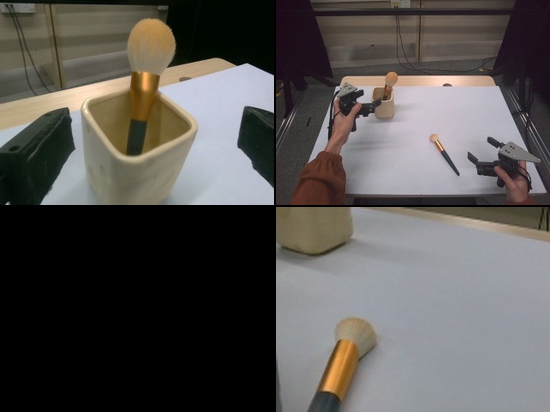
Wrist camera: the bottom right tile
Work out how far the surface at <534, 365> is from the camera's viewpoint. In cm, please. About 24.4 centimetres.
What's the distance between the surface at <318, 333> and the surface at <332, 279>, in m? About 0.100 metres.
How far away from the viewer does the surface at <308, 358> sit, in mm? About 258 millimetres.
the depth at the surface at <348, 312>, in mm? About 312 millimetres.
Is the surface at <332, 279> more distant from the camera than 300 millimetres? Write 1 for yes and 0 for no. 1
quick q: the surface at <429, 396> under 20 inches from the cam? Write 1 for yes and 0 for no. 1
